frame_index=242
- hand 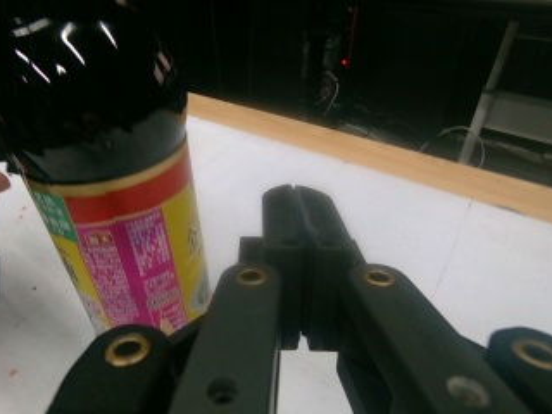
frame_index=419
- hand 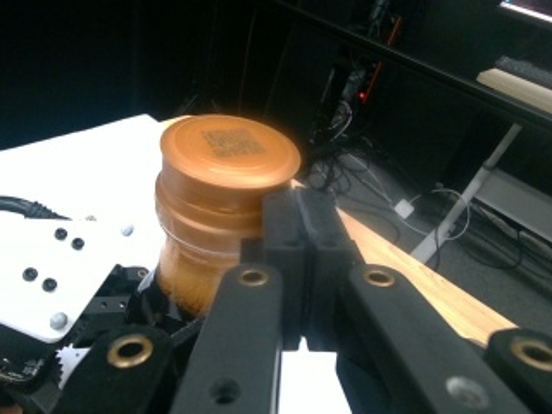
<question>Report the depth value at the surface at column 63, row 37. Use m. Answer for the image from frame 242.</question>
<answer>0.099</answer>
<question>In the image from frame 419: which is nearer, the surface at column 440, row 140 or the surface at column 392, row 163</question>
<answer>surface at column 440, row 140</answer>
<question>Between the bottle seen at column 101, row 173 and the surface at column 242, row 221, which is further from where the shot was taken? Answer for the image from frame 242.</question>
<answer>surface at column 242, row 221</answer>
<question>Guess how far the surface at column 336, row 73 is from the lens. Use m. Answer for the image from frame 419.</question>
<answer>1.761</answer>
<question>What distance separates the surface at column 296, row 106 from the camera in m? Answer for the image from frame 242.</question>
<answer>1.608</answer>
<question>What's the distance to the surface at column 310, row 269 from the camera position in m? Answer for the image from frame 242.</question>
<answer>0.080</answer>
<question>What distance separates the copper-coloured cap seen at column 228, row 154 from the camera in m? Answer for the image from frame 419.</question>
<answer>0.103</answer>
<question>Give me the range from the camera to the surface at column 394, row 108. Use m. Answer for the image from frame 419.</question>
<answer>1.836</answer>
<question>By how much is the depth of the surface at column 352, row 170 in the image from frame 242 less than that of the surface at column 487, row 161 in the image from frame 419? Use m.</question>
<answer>1.080</answer>
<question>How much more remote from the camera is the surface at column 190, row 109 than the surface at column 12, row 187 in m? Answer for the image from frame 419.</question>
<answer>1.101</answer>
